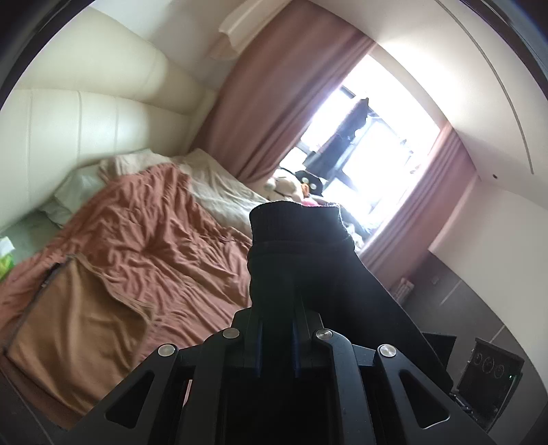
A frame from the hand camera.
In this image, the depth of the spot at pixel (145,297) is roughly 48 centimeters.
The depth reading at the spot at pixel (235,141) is 141 centimeters.
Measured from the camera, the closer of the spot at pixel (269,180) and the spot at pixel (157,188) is the spot at pixel (157,188).
